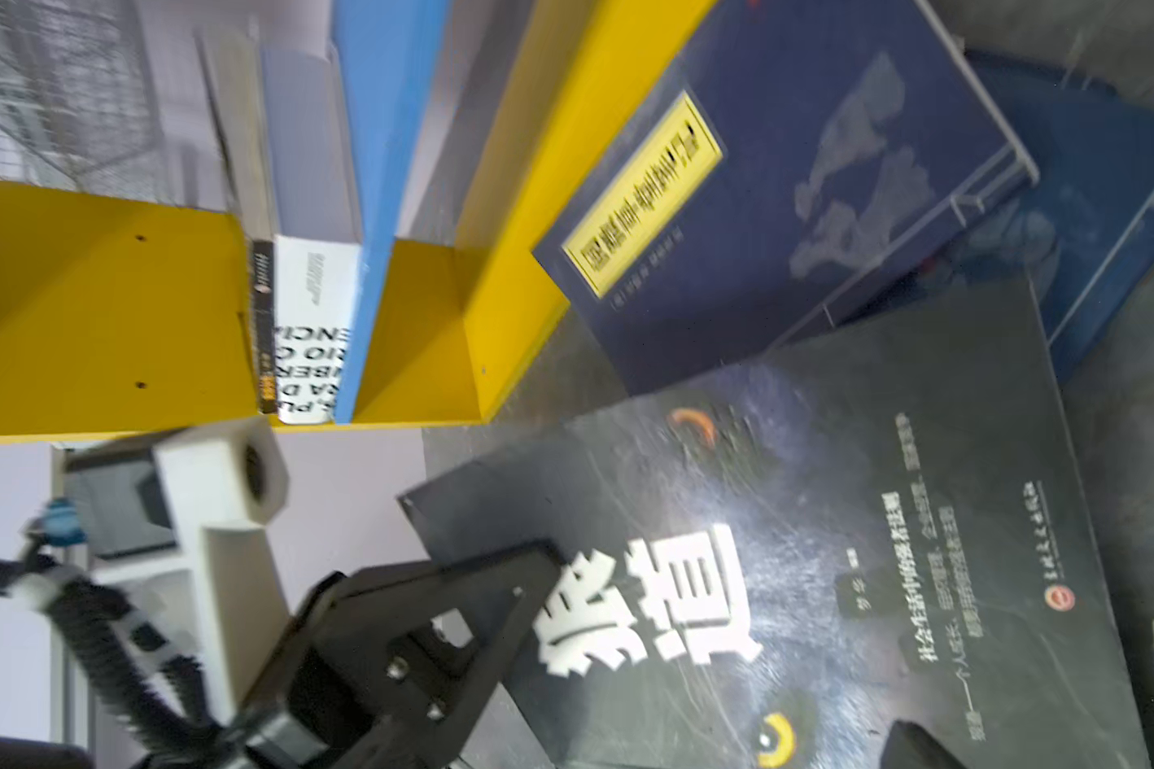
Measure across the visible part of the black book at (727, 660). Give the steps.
Real size: about 21.4 cm
Edges: (522, 712), (1099, 567)
Apparent size = sqrt((1099 - 522)^2 + (712 - 567)^2) = 595 px
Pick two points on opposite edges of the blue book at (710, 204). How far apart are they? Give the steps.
Real size: about 18.8 cm
Edges: (572, 303), (950, 36)
Apparent size = sqrt((950 - 572)^2 + (303 - 36)^2) = 463 px
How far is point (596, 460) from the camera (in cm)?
19.8
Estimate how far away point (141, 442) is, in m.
0.161
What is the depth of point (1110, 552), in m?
0.157
